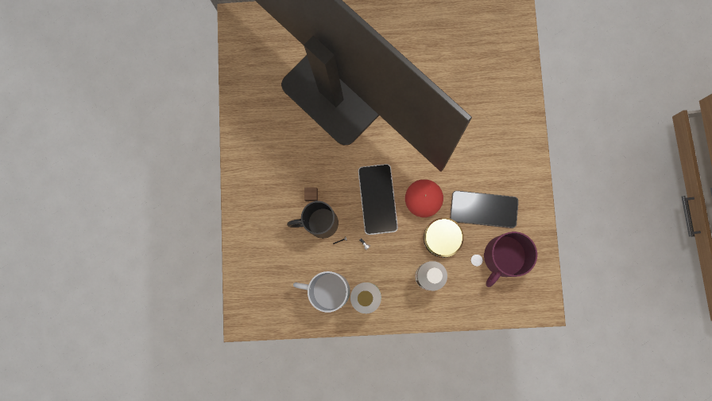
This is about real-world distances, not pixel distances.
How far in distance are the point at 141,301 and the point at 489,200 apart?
1320 millimetres

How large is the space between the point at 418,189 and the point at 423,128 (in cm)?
25.4

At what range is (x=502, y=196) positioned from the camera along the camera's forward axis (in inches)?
51.80

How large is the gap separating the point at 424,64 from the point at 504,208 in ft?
1.230

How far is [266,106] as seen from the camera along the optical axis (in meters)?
1.375

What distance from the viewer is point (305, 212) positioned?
4.100 feet

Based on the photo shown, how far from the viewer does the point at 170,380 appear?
6.646 ft

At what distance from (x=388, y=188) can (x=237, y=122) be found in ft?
1.248

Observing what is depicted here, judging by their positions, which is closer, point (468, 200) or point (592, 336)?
point (468, 200)

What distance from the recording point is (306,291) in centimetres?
131.4

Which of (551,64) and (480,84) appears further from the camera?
(551,64)

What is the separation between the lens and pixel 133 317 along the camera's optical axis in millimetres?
2060

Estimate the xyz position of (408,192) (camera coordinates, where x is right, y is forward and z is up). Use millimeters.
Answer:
(112, 1275, 18)

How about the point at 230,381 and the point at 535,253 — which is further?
the point at 230,381

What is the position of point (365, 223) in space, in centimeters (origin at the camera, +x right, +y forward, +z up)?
(2.2, 132.1, -5.2)

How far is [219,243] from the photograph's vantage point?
2.082 m

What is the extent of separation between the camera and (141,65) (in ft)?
7.160

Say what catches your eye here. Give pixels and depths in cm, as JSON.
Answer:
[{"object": "bottle", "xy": [431, 275], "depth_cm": 115.9}, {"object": "mug", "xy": [326, 291], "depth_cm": 130.8}, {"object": "phone", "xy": [484, 209], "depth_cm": 131.4}]
